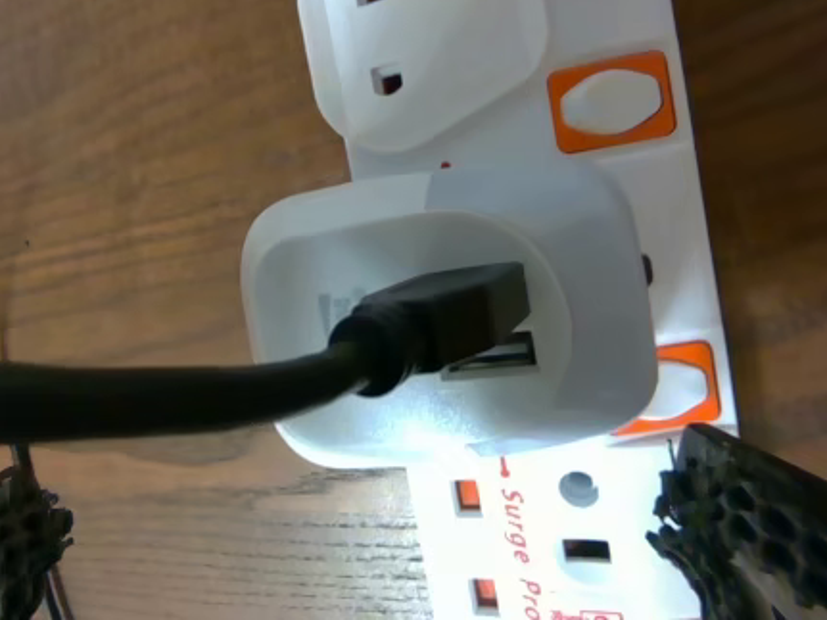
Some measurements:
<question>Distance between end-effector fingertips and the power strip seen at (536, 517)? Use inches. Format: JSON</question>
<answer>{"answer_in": 2.1}</answer>
